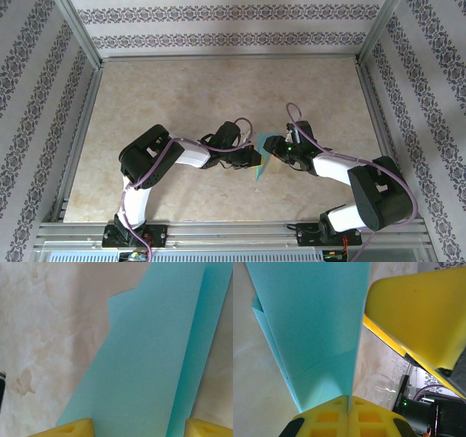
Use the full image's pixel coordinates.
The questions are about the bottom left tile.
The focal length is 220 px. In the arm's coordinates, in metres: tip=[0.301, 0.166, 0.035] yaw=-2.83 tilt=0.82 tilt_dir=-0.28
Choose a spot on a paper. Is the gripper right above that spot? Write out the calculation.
Paper: at (155, 356)
Spot straight below the gripper: (139, 429)
Offset right in the picture ~ 0.006 m
Offset up in the picture ~ 0.032 m
Picture right, in the arm's axes = (cos(yaw), sin(yaw)) = (cos(-2.83), sin(-2.83)) = (-0.952, -0.307)
Picture up, in the arm's axes = (-sin(yaw), cos(yaw)) = (0.307, -0.952)
Move = offset right * picture right + offset up * picture up = 0.006 * (-0.952, -0.307) + 0.032 * (0.307, -0.952) = (0.004, -0.032) m
Goal = tip + move = (0.301, 0.166) + (0.004, -0.032) = (0.305, 0.134) m
Length of the move = sqrt(0.004**2 + (-0.032)**2) = 0.032 m
Lined up (within 0.02 m)? 0.032 >= 0.02, so no
